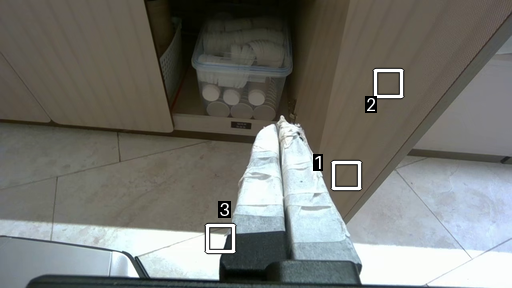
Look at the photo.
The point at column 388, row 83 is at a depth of thirty-four centimetres.
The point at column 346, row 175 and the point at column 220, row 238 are forty-four centimetres apart.
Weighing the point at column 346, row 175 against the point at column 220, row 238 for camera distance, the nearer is the point at column 346, row 175.
